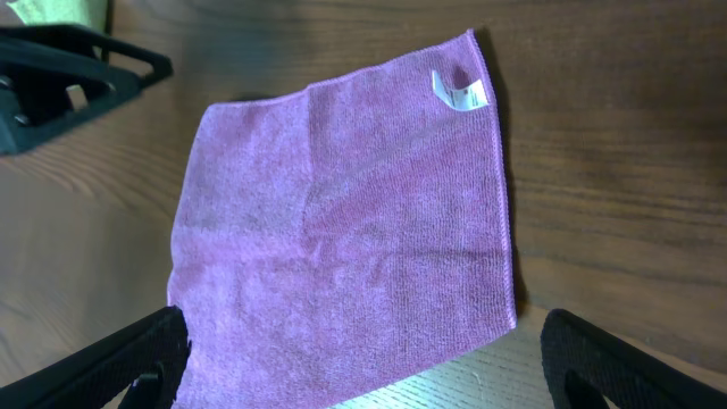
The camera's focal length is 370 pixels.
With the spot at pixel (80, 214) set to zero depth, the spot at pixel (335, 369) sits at -0.209 meters.
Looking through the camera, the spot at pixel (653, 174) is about 0.182 meters away.
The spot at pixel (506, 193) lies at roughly 0.209 meters from the camera.
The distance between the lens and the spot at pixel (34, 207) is 0.518 meters.
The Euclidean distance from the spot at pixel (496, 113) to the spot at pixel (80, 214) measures 0.495 meters.
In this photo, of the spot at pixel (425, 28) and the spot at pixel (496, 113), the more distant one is the spot at pixel (425, 28).
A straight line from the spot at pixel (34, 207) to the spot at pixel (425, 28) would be 0.586 meters long.
